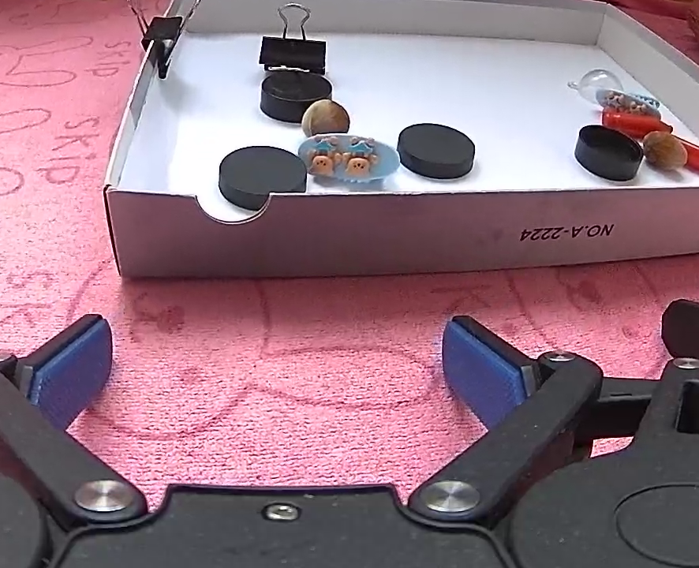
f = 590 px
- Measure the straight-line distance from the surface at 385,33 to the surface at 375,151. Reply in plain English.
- My estimate is 16.9 centimetres.
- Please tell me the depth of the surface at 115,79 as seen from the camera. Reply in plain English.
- It's about 28.7 centimetres away.
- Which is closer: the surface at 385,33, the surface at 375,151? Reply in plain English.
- That would be the surface at 375,151.
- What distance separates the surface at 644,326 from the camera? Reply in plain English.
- 18.8 centimetres.
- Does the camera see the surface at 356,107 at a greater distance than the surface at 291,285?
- yes
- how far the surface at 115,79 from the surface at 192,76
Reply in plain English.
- Looks like 4.5 centimetres.
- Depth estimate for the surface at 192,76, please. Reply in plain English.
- It's 28.5 centimetres away.
